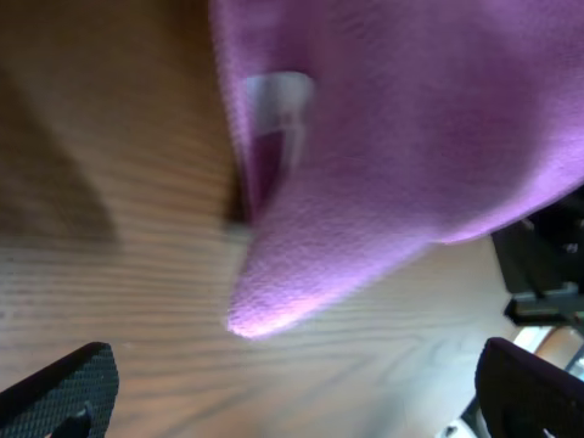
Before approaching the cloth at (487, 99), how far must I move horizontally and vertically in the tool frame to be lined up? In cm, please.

right: 4.7 cm, then up: 5.7 cm

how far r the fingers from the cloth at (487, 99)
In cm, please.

around 7.8 cm

